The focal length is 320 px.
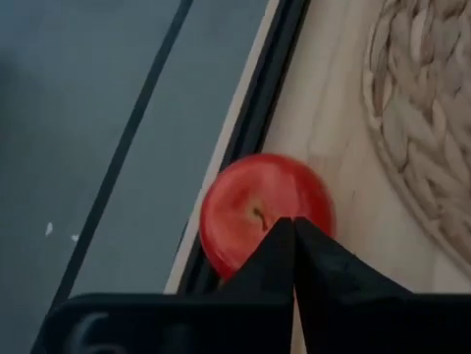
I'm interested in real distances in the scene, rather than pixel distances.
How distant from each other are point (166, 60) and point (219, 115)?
0.45 metres

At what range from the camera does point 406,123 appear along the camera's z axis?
19.9 cm

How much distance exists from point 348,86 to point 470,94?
79 millimetres

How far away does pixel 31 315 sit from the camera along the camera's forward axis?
130.6 cm

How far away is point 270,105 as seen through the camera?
0.801ft

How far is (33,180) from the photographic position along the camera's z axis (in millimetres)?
1569

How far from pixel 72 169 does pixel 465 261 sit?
1.58 meters

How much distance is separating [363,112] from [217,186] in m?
0.12

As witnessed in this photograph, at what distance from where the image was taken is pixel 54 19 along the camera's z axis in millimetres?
1983

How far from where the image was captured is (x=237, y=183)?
0.541ft

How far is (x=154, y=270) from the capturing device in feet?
3.83

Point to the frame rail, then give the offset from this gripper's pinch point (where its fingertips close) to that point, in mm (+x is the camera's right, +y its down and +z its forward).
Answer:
[244,117], offset (-14, -64, 129)

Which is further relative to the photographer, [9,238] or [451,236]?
[9,238]

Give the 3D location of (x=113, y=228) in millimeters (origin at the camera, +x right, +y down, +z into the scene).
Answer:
(-479, 204, 1305)

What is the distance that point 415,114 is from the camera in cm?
19.8

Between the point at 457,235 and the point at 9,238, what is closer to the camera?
the point at 457,235

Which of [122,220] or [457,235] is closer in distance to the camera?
[457,235]

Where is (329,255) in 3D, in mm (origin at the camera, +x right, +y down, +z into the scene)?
(23, 19, 75)
